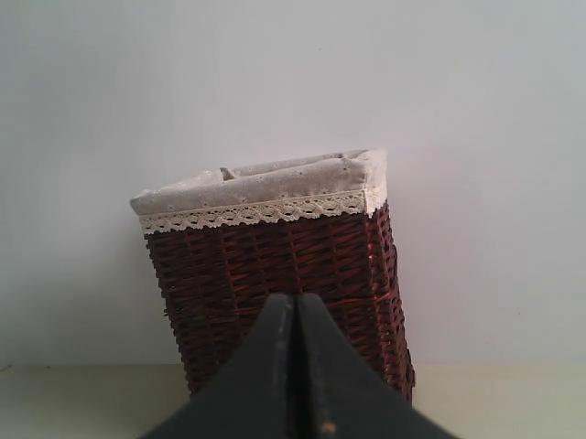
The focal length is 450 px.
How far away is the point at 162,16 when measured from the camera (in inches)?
29.19

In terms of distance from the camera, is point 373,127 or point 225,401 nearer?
point 225,401

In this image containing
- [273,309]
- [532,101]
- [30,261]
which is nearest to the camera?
[273,309]

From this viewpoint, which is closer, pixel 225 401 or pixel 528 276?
pixel 225 401

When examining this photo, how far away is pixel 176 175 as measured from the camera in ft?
2.636

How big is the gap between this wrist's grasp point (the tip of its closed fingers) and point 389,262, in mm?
444

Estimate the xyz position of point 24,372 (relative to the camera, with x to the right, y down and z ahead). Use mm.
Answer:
(-579, 373, 988)

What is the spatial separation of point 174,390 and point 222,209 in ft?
1.434

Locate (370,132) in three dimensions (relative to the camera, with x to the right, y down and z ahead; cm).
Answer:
(12.1, -10.5, 69.0)

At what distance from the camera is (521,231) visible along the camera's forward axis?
2.167 feet

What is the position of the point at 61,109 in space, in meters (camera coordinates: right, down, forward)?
(-0.423, -0.169, 0.839)

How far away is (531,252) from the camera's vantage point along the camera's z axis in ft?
2.174

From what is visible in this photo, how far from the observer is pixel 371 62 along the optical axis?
0.667 m

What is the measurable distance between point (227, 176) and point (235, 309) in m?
0.283

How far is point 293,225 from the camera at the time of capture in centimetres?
51.5

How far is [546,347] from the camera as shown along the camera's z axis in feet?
2.258

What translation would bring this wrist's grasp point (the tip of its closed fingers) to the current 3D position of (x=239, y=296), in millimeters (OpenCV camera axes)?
(-65, 84, 431)

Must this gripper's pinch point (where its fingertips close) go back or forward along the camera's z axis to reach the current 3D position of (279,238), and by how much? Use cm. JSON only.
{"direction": "forward", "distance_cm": 40.4}

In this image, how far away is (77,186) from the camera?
2.855 ft

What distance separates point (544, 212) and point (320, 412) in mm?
678

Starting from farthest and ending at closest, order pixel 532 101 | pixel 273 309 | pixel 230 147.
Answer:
pixel 230 147 → pixel 532 101 → pixel 273 309

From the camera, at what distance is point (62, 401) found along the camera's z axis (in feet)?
2.735

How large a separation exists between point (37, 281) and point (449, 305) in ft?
2.690

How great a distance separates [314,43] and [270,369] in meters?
0.661

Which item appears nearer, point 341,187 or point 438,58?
point 341,187

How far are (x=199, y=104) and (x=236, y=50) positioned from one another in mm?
110

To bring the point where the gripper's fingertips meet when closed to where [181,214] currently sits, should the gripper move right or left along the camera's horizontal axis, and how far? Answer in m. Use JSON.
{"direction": "left", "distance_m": 0.136}
